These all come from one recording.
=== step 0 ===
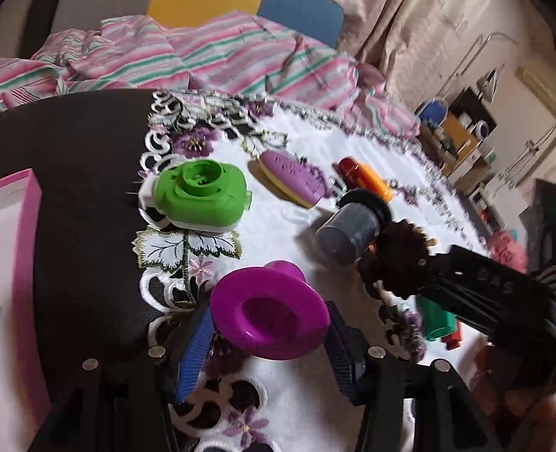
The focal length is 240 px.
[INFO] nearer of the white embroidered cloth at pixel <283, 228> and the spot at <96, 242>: The spot at <96, 242>.
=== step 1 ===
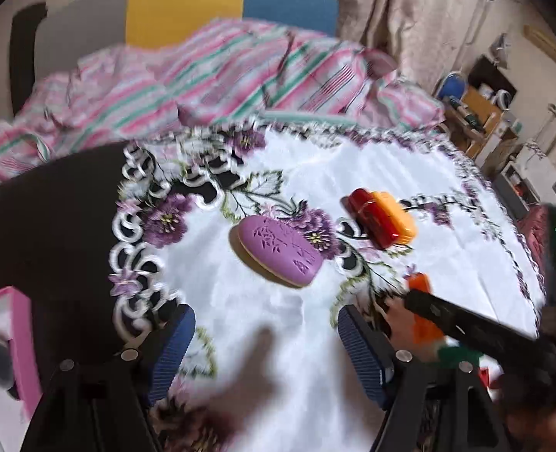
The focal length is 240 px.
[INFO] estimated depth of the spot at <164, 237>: 18.9 cm.
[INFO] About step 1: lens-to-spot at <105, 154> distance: 24.6 cm.
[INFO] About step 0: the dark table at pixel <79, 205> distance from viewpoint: 14.0 cm.
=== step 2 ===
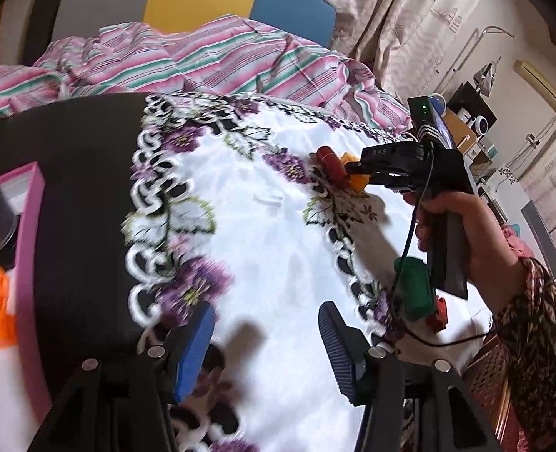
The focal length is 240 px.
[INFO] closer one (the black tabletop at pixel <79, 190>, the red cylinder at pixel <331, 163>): The black tabletop.
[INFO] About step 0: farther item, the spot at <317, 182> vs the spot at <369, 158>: The spot at <369, 158>.
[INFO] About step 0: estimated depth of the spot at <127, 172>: 17.7 cm.
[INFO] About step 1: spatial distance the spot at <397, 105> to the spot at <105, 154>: 59.3 cm.
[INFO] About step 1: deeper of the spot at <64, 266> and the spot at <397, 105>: The spot at <397, 105>.
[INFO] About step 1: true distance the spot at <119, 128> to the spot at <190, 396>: 45.9 cm.
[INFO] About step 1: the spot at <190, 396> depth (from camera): 12.0 cm.
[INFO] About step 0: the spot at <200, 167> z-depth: 15.9 cm.
